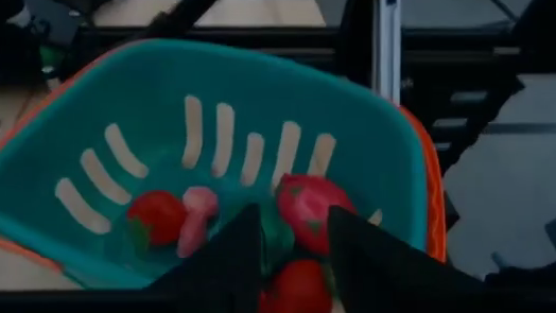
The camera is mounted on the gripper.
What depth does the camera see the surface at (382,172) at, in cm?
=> 21.7 cm, roughly.
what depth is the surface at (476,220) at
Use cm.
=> The surface at (476,220) sits about 128.5 cm away.
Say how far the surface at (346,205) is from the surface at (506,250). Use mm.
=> Somewhere around 1263 mm.
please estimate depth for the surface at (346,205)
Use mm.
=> Estimated at 231 mm.
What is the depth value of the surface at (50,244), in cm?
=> Approximately 13.4 cm.
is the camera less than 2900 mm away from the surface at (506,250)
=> Yes.
